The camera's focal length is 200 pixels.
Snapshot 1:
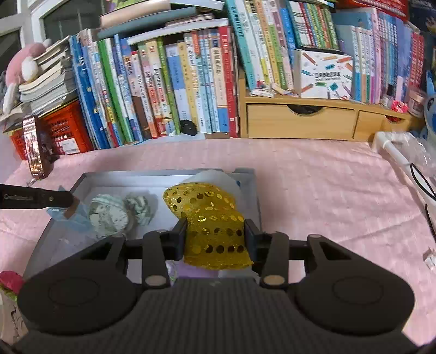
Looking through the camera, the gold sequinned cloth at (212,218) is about 5.1 inches away.
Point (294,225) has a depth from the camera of 9.4 inches.
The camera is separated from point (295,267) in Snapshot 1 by 7.3 inches.
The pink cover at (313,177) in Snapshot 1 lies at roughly 11.8 inches from the camera.
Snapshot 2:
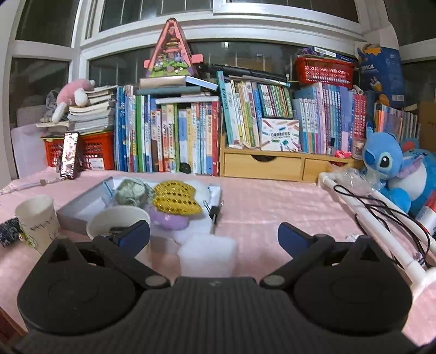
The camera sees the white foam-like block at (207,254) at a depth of 8.4 inches.
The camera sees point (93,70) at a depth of 31.3 inches.
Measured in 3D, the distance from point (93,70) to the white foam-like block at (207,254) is 41.2 inches.
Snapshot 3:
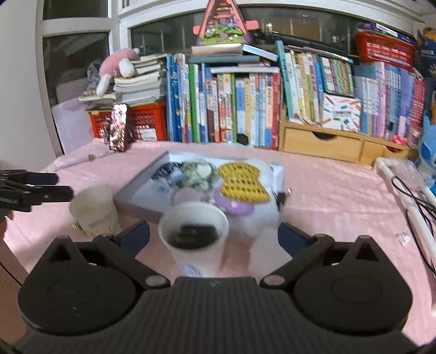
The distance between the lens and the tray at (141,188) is 16.7 inches.
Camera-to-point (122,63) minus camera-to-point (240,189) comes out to 10.3 inches.
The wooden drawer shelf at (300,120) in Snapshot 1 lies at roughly 14.2 inches from the camera.
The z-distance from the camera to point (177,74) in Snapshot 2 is 24.6 inches.
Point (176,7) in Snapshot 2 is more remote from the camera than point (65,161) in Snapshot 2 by 5.8 inches.
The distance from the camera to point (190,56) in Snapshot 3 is 21.6 inches.
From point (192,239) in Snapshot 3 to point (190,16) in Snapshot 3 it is 34.3 inches.
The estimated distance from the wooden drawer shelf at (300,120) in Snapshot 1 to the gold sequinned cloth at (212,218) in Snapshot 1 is 12.3 inches.
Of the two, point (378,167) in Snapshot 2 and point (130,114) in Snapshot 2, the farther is point (130,114) in Snapshot 2.
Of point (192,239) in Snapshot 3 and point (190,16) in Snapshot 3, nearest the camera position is point (192,239) in Snapshot 3.
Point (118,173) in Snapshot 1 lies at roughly 12.1 inches from the camera.
